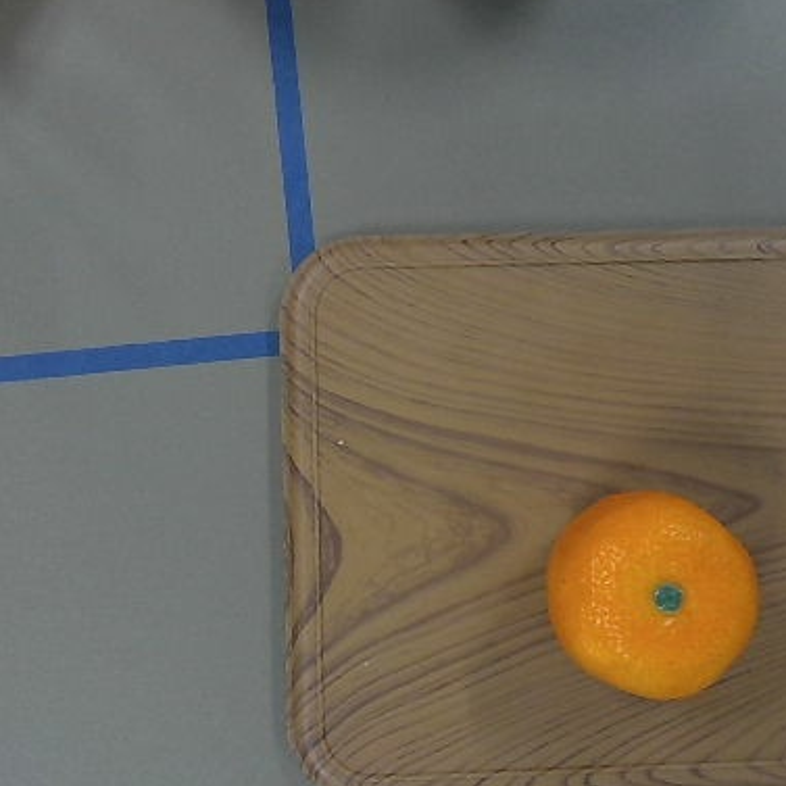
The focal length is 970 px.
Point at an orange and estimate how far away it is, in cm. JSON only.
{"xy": [651, 586], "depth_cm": 32.7}
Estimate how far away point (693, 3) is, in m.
0.40
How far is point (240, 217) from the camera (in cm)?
38.7
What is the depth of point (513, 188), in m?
0.39
